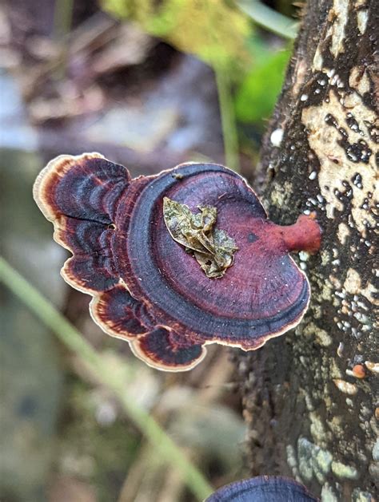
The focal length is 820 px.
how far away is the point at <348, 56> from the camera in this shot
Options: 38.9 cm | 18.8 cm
18.8 cm
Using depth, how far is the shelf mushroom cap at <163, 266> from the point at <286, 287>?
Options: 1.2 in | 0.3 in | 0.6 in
1.2 in
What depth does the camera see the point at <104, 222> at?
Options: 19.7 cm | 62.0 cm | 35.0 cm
19.7 cm
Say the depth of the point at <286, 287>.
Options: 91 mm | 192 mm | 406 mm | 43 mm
192 mm
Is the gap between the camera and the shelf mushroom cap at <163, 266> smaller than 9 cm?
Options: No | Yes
No
